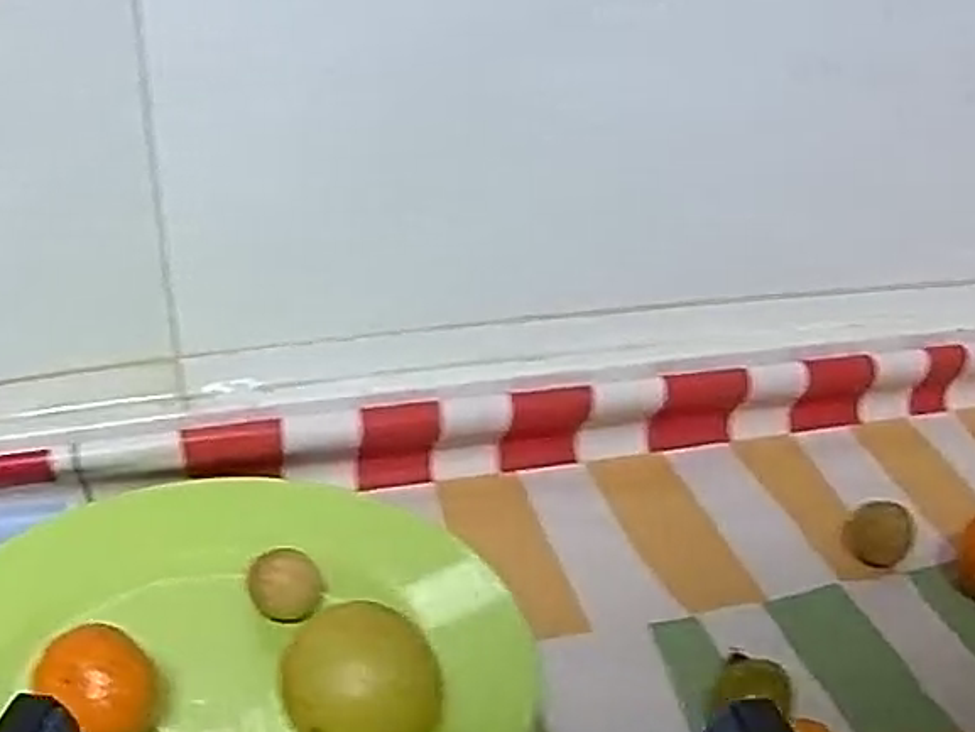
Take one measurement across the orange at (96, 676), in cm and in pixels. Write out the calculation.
Real span ~ 4.2 cm
Edge pixels: (51, 640), (156, 724)
Span in pixels = sqrt((156 - 51)**2 + (724 - 640)**2) = 134 px
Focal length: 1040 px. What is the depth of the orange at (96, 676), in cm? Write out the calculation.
Depth = focal length * real span / span in pixels = 1040 * 4.2 / 134 = 32.6 cm
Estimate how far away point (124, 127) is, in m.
0.378
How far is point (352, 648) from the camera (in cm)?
29.6
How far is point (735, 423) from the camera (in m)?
0.473
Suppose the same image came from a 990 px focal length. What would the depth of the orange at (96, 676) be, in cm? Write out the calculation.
Depth = focal length * real span / span in pixels = 990 * 4.2 / 134 = 31.0 cm
